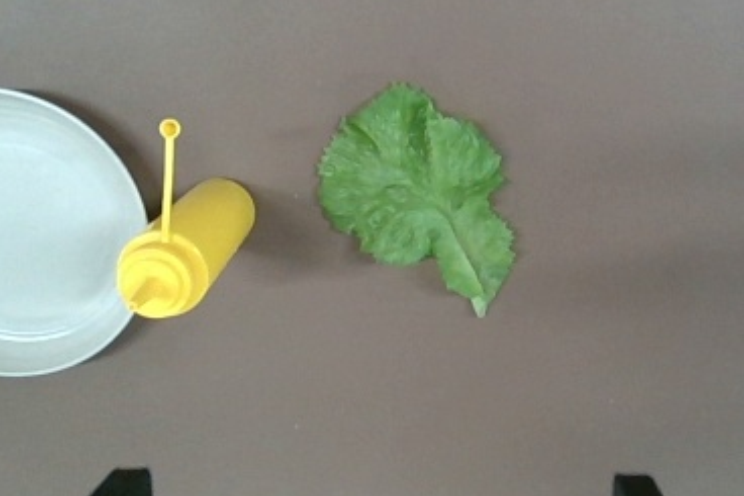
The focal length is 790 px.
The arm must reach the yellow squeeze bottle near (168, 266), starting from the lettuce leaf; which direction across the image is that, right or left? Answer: left
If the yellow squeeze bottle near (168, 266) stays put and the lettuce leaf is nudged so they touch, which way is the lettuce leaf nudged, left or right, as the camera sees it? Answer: left
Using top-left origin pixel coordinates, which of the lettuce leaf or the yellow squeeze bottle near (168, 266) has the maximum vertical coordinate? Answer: the yellow squeeze bottle
